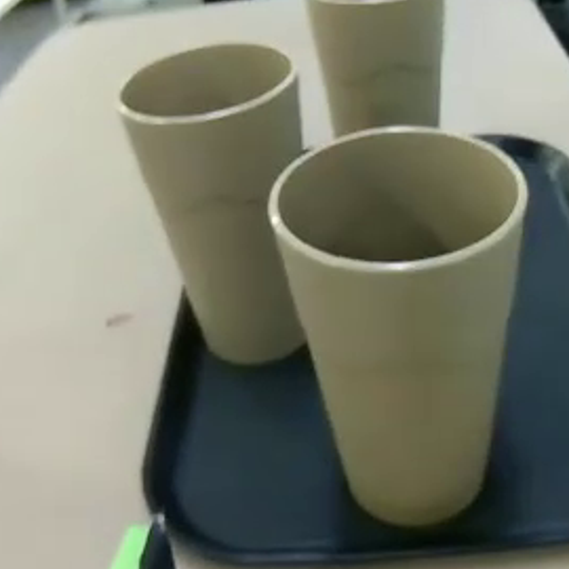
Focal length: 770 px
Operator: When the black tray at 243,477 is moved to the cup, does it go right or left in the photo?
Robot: right
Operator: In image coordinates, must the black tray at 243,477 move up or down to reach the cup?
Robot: up
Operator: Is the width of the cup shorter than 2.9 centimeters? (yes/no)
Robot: no
